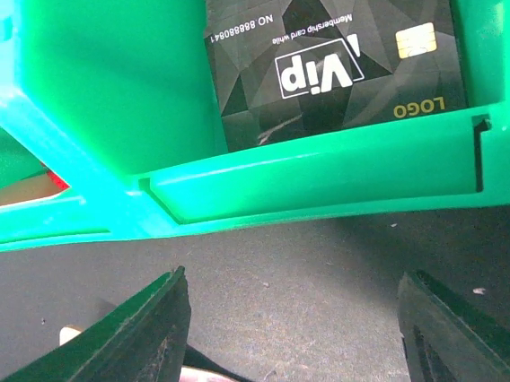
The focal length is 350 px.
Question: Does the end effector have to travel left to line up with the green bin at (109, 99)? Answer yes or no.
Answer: Yes.

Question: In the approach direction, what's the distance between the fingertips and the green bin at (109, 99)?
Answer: Around 2.8 centimeters.

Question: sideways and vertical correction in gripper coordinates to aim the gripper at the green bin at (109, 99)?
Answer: 5.4 centimeters to the left, 4.5 centimeters up.

